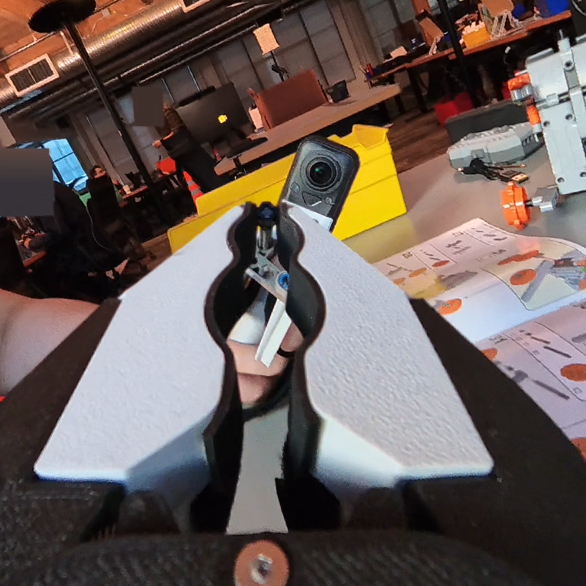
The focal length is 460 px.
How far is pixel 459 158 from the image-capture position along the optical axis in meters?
0.592

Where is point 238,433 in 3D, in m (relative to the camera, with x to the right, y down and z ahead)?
(-0.035, 0.086, 0.301)

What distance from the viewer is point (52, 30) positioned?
8.651 feet

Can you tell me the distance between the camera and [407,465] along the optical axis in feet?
0.223

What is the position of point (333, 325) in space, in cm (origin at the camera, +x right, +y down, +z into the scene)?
(0.7, 0.6, 9.0)

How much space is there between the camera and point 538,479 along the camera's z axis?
67 millimetres

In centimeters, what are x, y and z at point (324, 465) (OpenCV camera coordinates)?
(0.5, 2.6, 7.4)

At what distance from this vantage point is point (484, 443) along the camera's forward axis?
0.071 meters

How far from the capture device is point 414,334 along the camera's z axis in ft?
0.292

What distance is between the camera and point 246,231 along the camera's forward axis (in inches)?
4.97

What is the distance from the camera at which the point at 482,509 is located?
0.209 feet

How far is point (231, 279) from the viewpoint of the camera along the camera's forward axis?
104 millimetres
